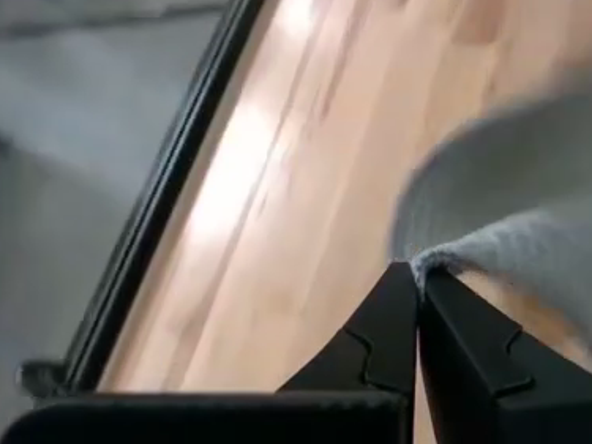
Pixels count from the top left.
Q: Measured from the camera, is pixel [108, 370] farther than pixel [27, 87]?
A: no
Q: For this image, is the camera closer to pixel [482, 424] or not, when compared with pixel [138, 75]?
A: yes
Q: Checking: how far is pixel [482, 424] from pixel [267, 73]?
A: approximately 49.2cm
